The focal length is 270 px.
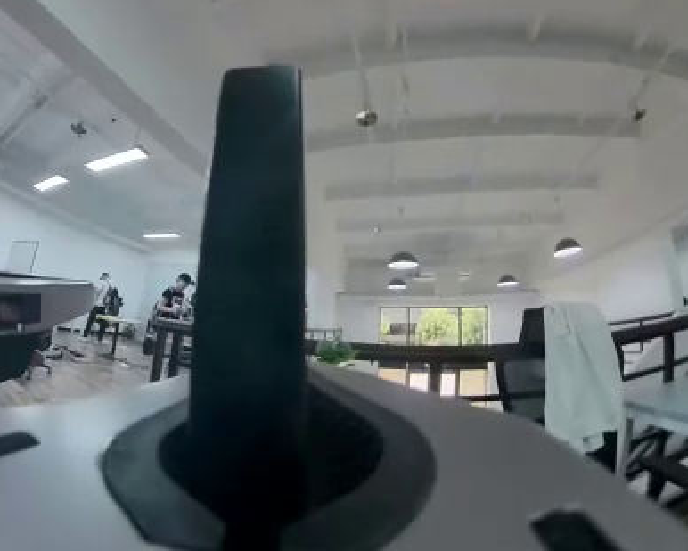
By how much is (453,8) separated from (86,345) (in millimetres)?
7150

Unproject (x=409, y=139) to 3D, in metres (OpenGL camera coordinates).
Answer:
(0.978, 1.844, -3.534)

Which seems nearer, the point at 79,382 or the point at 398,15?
the point at 398,15

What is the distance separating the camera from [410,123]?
11.266 feet

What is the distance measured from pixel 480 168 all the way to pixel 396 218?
202.7cm

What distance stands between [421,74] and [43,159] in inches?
270.73

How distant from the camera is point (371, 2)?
1.639 metres

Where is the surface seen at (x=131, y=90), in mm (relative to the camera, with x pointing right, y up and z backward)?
(-1101, 980, -923)

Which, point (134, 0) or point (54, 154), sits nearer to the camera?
point (134, 0)

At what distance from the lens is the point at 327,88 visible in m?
2.702

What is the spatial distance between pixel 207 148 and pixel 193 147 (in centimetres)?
16.2

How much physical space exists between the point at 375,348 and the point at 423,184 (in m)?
4.242

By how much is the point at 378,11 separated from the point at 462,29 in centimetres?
84.9

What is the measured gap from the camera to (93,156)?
3178 millimetres

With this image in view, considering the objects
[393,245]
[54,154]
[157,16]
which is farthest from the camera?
[393,245]

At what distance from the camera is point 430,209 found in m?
5.522

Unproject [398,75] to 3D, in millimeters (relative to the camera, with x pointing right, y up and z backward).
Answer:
(717, 2166, -2564)

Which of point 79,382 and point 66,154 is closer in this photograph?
point 79,382

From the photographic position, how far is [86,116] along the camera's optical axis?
2281mm

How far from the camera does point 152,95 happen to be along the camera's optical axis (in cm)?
106.4

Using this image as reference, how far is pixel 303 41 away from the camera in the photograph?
199.9 cm

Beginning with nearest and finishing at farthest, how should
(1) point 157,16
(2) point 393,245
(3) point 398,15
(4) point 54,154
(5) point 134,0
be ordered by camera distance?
(5) point 134,0 → (1) point 157,16 → (3) point 398,15 → (4) point 54,154 → (2) point 393,245

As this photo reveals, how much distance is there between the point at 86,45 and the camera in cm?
58.7
